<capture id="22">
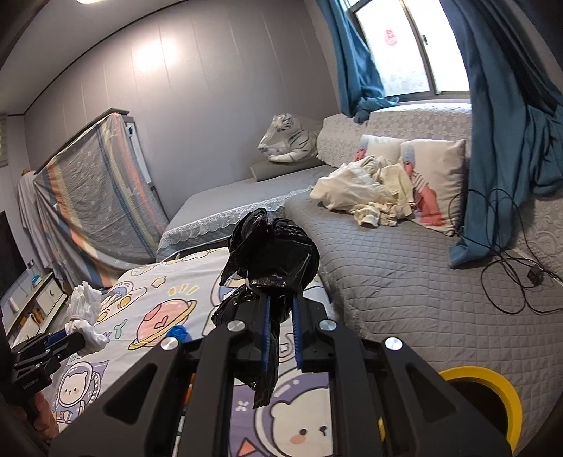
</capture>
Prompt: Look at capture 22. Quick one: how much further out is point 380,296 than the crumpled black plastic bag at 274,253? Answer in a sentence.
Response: The offset in depth of point 380,296 relative to the crumpled black plastic bag at 274,253 is 0.41 m.

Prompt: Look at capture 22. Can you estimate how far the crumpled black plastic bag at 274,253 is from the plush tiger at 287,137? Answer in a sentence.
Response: The Euclidean distance from the plush tiger at 287,137 to the crumpled black plastic bag at 274,253 measures 2.12 m.

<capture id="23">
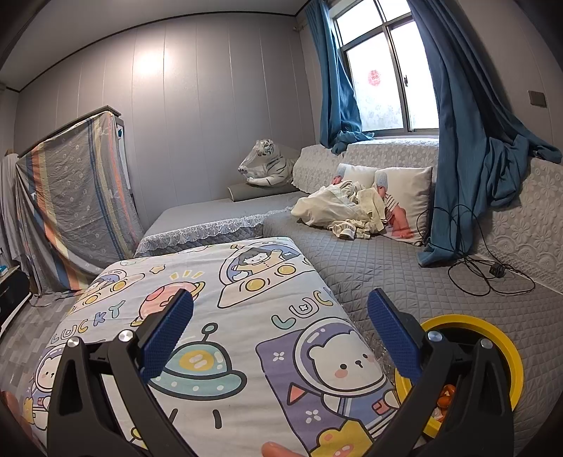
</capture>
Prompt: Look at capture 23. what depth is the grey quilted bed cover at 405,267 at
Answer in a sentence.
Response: The grey quilted bed cover at 405,267 sits 0.69 m from the camera.

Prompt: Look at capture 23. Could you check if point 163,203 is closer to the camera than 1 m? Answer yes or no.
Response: no

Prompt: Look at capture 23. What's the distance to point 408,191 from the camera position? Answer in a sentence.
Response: Seen from the camera, point 408,191 lies at a depth of 0.90 m.

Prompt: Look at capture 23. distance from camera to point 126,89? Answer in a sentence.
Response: The estimated depth of point 126,89 from the camera is 1.60 m.

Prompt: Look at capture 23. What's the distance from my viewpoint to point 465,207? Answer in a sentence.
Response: Looking through the camera, point 465,207 is about 0.67 m away.

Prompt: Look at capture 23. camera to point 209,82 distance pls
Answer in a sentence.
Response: Point 209,82 is at a depth of 1.95 m.

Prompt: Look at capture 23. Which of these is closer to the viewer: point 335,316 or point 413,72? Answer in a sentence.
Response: Looking at point 335,316 and point 413,72, the camera sits closer to point 335,316.

